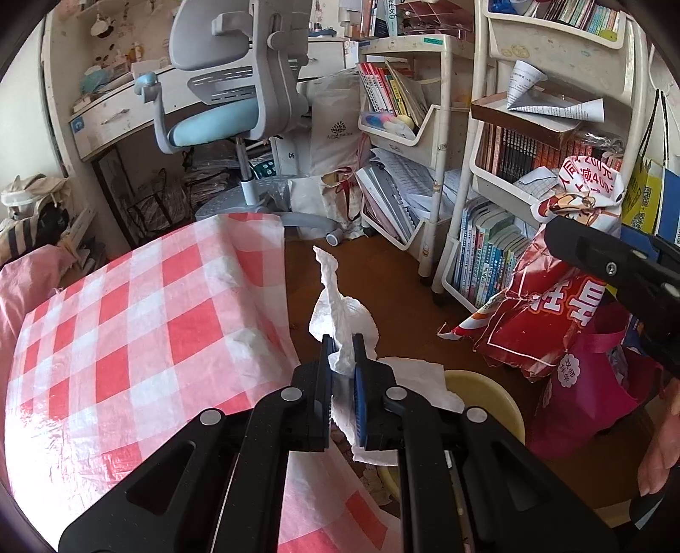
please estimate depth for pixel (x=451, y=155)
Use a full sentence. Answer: The distance between the lens and pixel (x=451, y=155) is 21.0 inches.
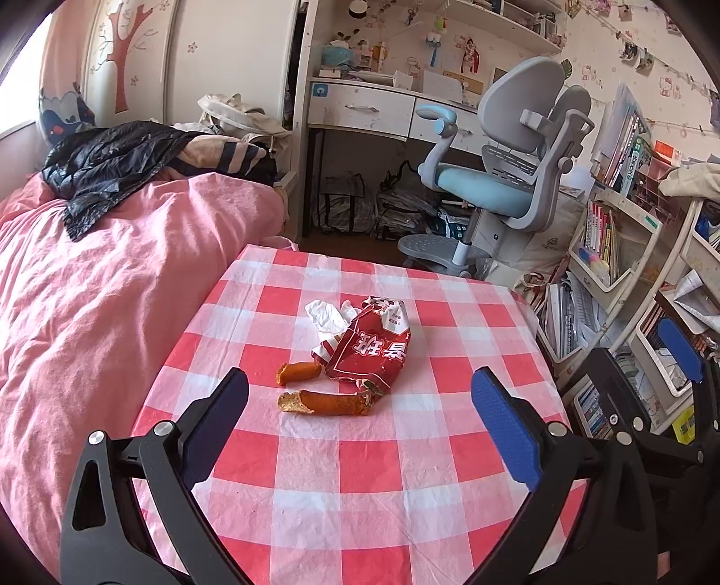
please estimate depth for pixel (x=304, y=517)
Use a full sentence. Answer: The distance between the lens and pixel (x=304, y=517) is 6.7 inches.
